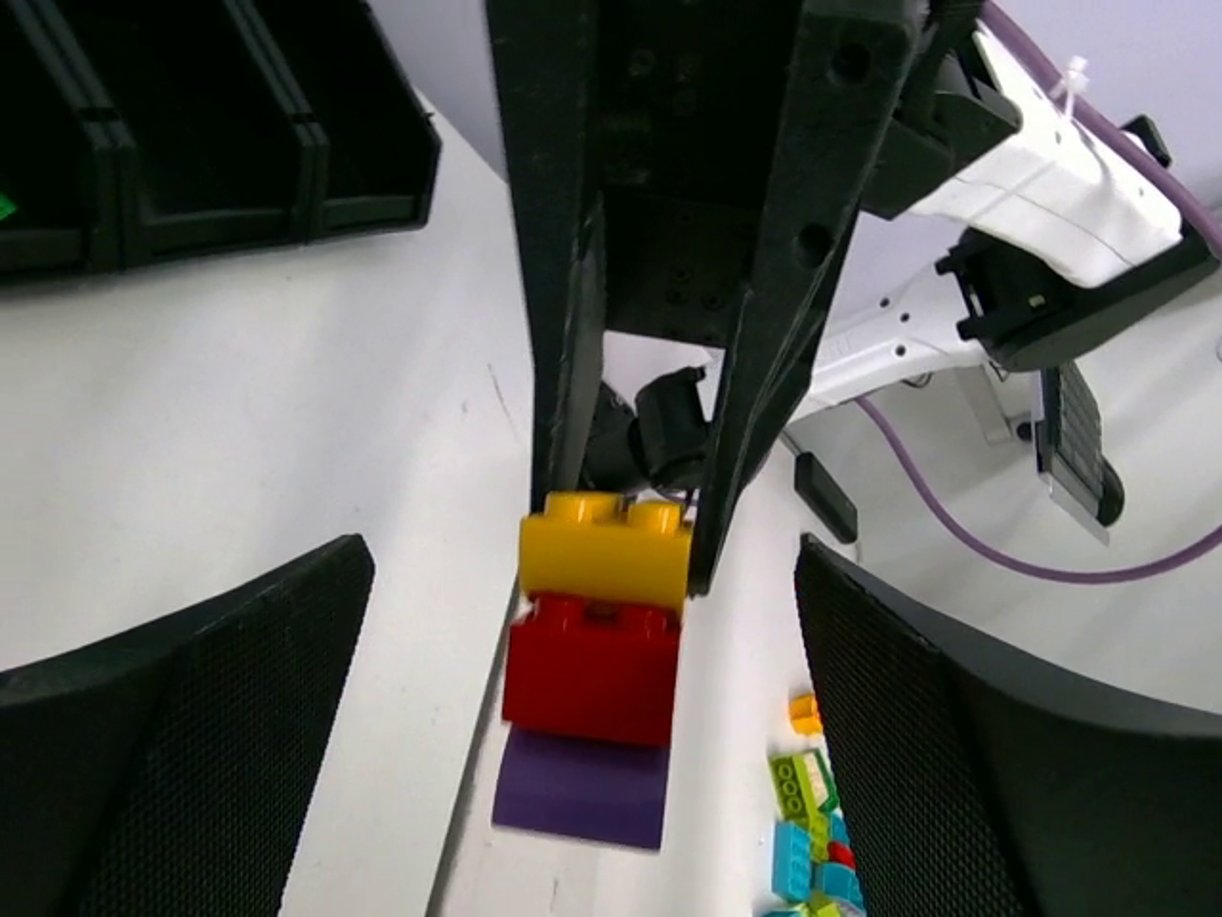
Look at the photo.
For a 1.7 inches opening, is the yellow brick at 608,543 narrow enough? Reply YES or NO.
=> YES
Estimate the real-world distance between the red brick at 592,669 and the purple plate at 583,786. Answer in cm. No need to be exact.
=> 2
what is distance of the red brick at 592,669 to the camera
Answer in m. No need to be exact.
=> 0.14
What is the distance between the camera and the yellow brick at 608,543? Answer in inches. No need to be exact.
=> 5
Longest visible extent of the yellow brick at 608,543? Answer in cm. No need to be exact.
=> 3
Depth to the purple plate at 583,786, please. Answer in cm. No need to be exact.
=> 14
